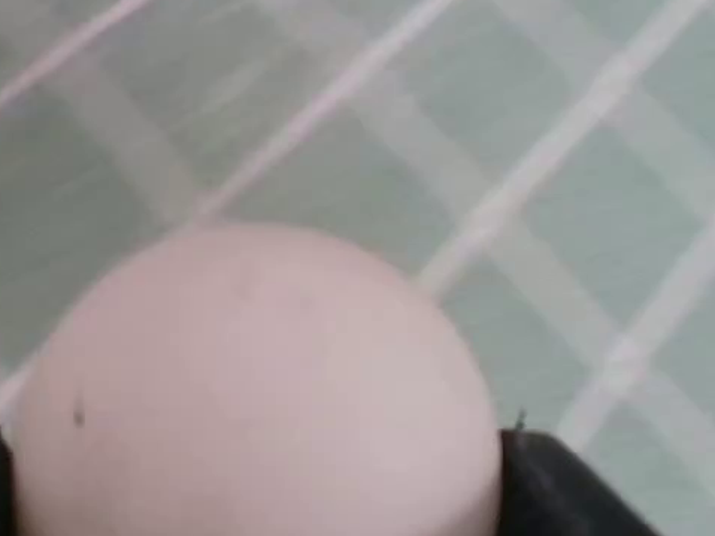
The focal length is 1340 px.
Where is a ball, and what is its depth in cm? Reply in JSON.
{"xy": [258, 436], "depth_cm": 10.2}
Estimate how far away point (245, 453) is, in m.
0.101
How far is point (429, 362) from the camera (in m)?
0.110
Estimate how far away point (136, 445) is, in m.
0.103
